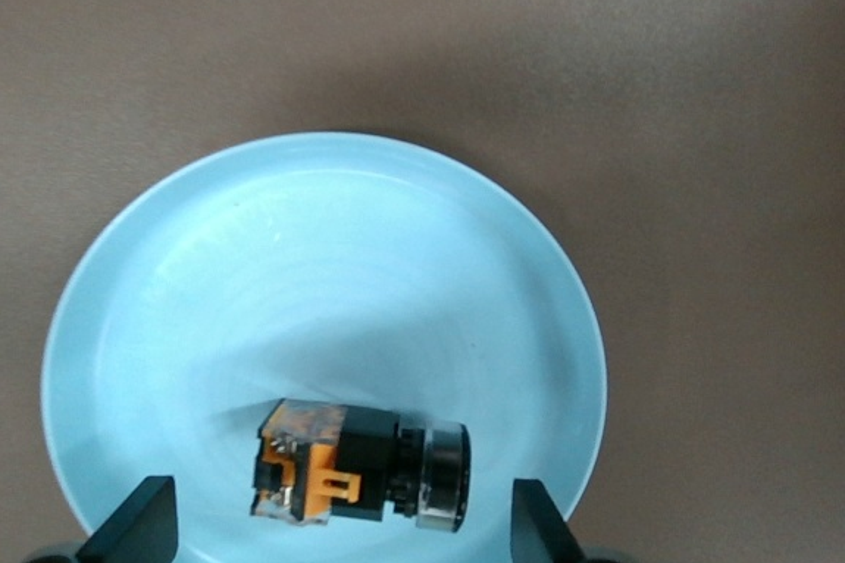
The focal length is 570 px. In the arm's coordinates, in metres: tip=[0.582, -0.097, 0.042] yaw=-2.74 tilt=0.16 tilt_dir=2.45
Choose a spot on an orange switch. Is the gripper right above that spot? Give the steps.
Orange switch: at (360, 465)
Spot straight below the gripper: (343, 495)
Gap right in the picture ≈ 0.005 m
Gap up in the picture ≈ 0.009 m
Picture right, in the arm's axes = (cos(yaw), sin(yaw)) = (cos(-2.74), sin(-2.74)) = (-0.920, -0.391)
Picture up, in the arm's axes = (-sin(yaw), cos(yaw)) = (0.391, -0.920)
Move = gap right × picture right + gap up × picture up = 0.005 × (-0.920, -0.391) + 0.009 × (0.391, -0.920) = (-0.001, -0.010) m
Target = tip + move = (0.582, -0.097) + (-0.001, -0.010) = (0.581, -0.107) m
Length of the move = √((-0.001)² + (-0.010)²) = 0.010 m
Lined up (within 0.02 m)? 0.010 < 0.02, so yes
